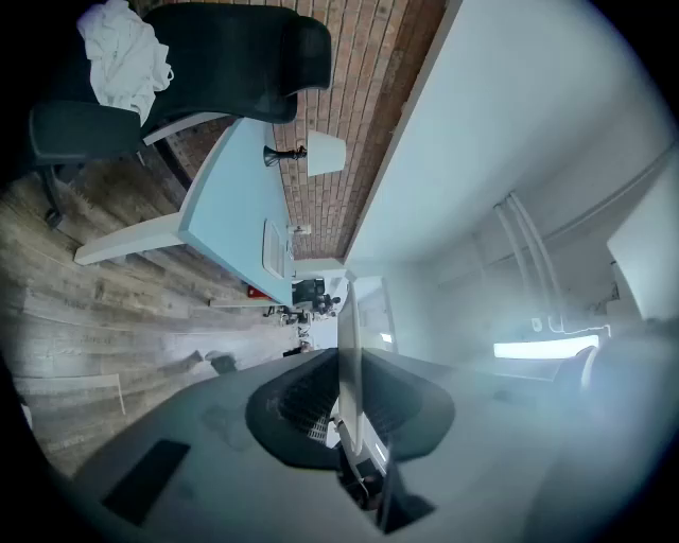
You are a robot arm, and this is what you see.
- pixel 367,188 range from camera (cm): 122
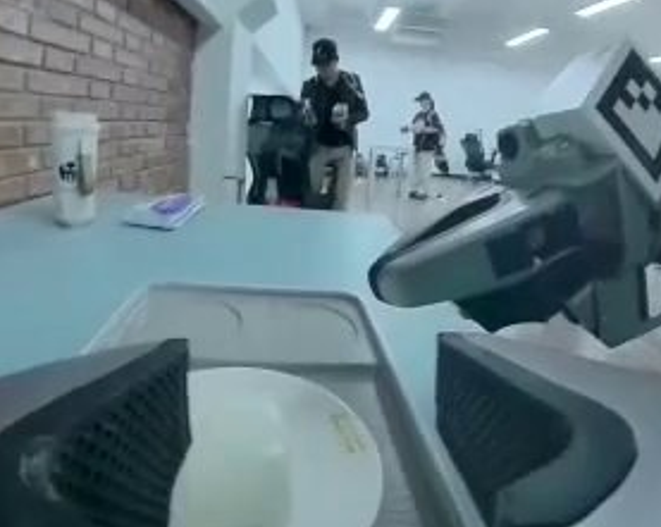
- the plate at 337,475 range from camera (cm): 20
